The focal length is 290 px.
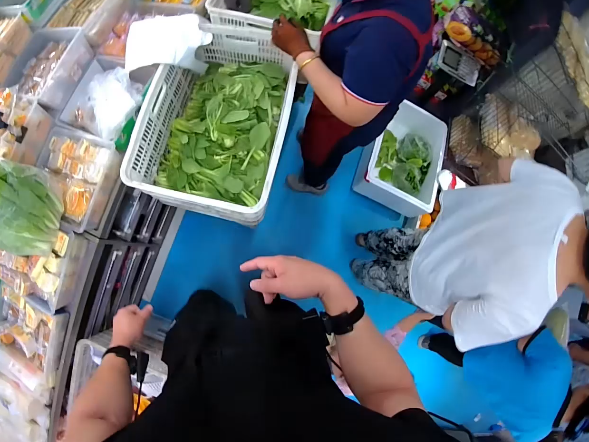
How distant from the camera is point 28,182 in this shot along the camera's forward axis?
551mm

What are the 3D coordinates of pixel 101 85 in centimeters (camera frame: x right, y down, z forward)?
(-58.9, -45.0, 70.9)

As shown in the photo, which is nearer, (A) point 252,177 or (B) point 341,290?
(B) point 341,290

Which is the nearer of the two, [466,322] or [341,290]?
[341,290]

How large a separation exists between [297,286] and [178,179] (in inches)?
23.58

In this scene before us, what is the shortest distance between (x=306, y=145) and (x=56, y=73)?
3.277 ft

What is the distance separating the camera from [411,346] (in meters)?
1.697

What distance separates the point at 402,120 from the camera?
170.1 centimetres

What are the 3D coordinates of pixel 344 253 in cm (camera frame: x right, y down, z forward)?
(29.5, 18.6, 169.7)

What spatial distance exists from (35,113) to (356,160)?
1.563 m

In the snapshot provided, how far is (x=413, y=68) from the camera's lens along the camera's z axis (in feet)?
1.809

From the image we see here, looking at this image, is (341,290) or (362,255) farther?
(362,255)

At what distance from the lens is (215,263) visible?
164.5cm

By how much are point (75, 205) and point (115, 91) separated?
384 millimetres

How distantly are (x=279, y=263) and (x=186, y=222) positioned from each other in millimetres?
1215

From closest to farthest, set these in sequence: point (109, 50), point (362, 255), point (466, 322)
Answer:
point (466, 322) → point (109, 50) → point (362, 255)

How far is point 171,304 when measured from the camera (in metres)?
1.561

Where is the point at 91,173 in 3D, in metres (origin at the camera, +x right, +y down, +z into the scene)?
(-0.617, -0.156, 0.737)

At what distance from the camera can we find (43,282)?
64.5 cm

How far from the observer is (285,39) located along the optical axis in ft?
2.090

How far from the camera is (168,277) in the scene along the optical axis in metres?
1.559

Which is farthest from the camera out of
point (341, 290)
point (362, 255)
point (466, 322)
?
point (362, 255)

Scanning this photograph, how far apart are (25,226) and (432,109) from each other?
83.75 inches
